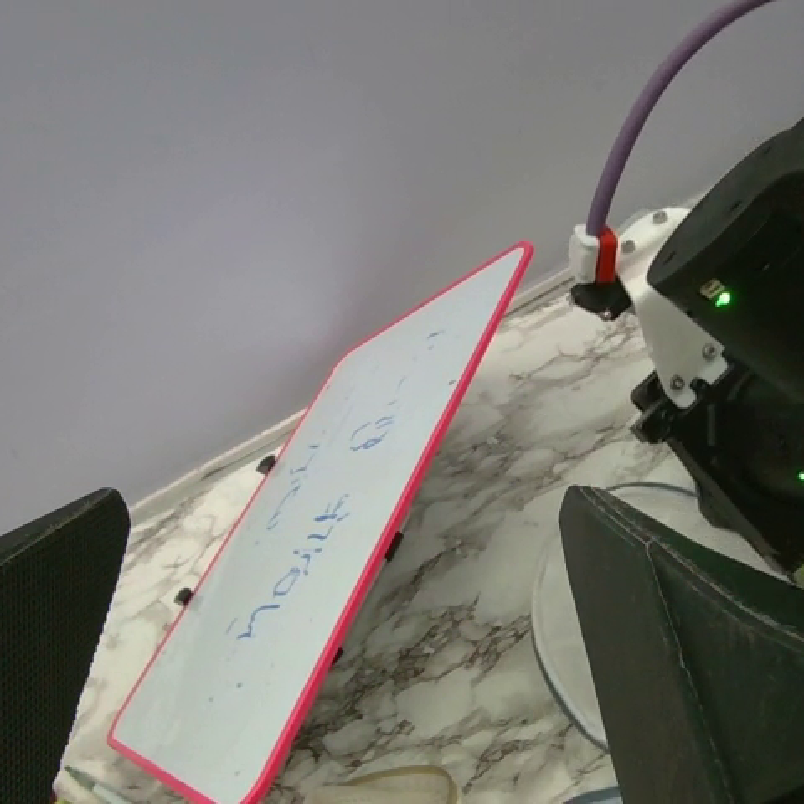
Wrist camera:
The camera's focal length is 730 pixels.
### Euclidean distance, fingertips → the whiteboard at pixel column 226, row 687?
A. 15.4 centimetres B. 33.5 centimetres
B

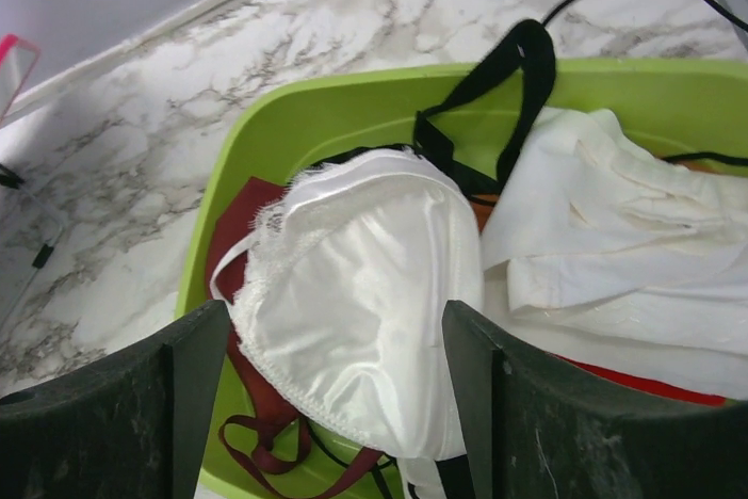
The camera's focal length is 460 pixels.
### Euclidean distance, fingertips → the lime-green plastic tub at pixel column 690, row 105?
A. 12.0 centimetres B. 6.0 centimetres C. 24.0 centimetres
C

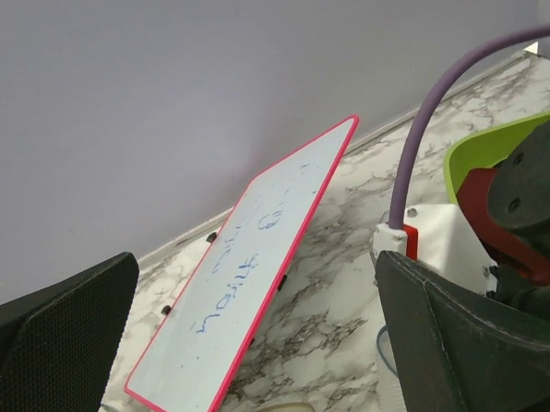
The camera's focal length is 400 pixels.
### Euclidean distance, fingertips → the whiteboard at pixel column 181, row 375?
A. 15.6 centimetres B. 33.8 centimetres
B

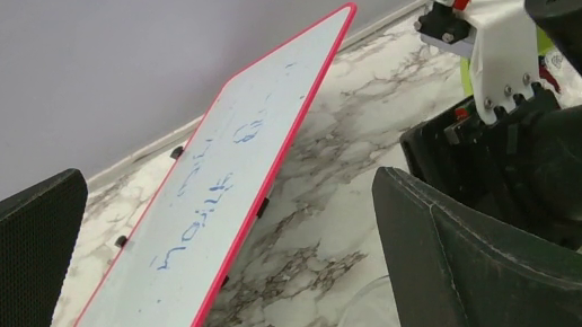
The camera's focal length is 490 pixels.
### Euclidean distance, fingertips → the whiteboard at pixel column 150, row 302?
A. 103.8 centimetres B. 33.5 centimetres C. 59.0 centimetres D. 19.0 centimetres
B

